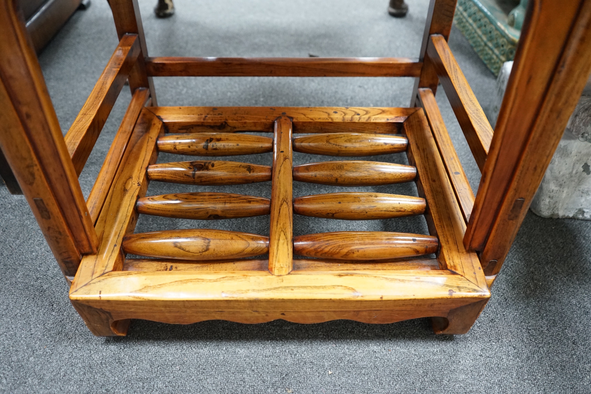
**Question:** Along the viewing direction, how far away is the turned wooden roller located at (195, 244) (cm)?
**Answer:** 89.7 cm

**Question:** I'm curious how long the turned wooden roller located at (195, 244) is. Use cm.
**Answer:** 20.0 cm

